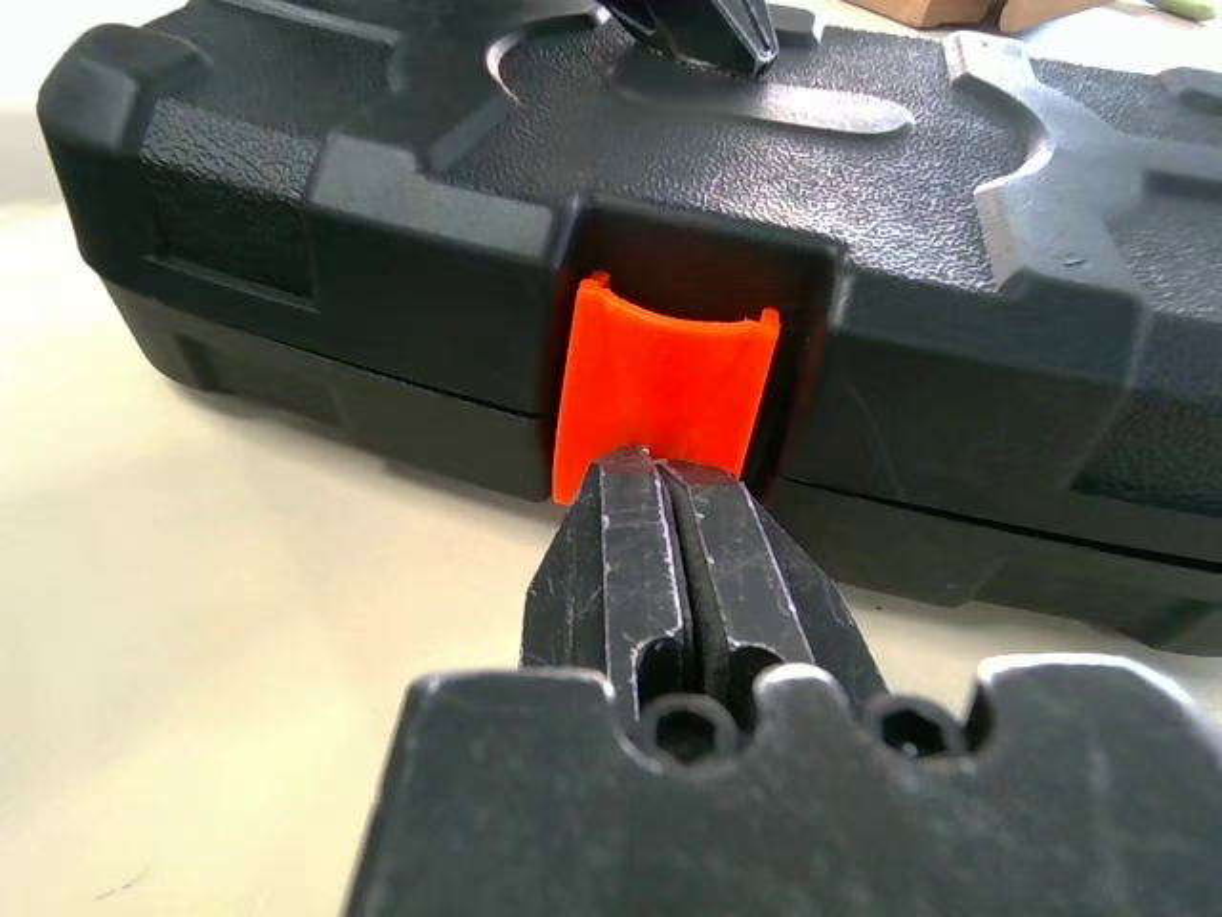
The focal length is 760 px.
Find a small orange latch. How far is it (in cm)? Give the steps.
Position in the image: (673, 386)
Edge pixels: (563, 385), (752, 423)
Span in the image = √((752 − 563)² + (423 − 385)²) = 193 px
True span ≈ 2.7 cm
Distance from the camera = focal length × true span ÷ span in the image = 760 × 2.7 ÷ 193 = 10.6 cm
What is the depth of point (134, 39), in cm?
12.2
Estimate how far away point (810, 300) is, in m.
0.10
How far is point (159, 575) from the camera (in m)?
0.12
